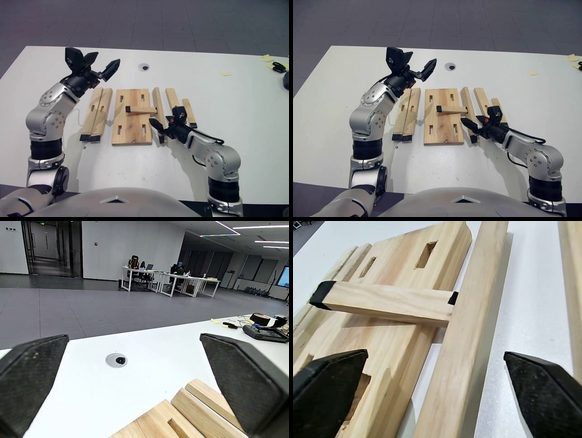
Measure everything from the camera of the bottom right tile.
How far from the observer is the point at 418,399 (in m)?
0.112

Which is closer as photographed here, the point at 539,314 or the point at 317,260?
the point at 539,314

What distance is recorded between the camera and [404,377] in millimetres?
112

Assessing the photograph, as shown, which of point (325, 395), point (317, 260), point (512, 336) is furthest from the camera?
point (317, 260)

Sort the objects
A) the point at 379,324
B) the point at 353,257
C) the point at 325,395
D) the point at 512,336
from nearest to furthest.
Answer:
the point at 325,395 < the point at 512,336 < the point at 379,324 < the point at 353,257

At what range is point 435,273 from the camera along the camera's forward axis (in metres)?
0.145

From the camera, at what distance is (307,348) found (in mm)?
175

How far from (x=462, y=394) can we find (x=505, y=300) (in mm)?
85

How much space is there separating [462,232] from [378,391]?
167mm

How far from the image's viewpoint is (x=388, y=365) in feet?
0.371

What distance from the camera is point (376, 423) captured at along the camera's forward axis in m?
0.095

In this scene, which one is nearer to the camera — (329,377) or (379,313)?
(329,377)

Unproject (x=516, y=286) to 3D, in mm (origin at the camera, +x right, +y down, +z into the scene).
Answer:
(63, -33, 128)

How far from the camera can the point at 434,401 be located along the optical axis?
8.0cm

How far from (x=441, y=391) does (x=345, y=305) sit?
4.47 inches

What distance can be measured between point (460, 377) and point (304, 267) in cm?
55.6

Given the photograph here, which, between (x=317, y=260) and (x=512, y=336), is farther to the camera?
(x=317, y=260)

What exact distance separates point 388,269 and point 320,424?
0.534 feet

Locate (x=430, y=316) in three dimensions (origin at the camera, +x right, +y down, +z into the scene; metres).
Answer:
(-0.005, -0.009, 0.115)

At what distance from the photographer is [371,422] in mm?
94

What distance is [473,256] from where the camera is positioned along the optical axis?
127 millimetres

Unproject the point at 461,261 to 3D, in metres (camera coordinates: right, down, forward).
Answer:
(0.024, -0.069, 0.167)
